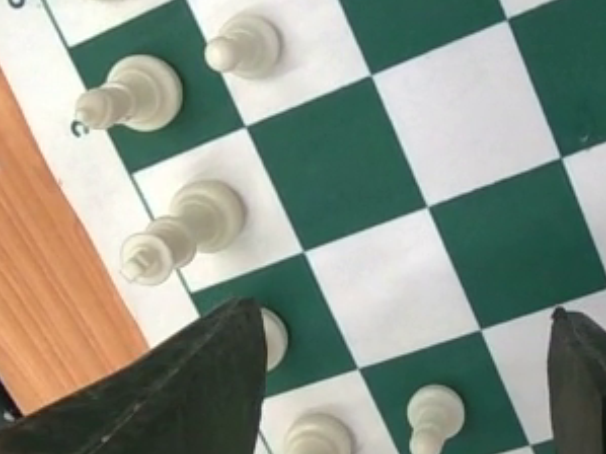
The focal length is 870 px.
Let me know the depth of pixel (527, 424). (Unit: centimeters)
about 23.6 centimeters

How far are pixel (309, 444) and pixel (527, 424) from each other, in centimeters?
about 6.2 centimeters

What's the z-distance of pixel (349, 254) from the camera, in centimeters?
about 23.7 centimeters

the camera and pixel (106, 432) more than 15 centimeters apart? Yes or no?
no

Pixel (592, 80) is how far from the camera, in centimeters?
about 20.4 centimeters

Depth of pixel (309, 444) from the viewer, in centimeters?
about 24.8 centimeters

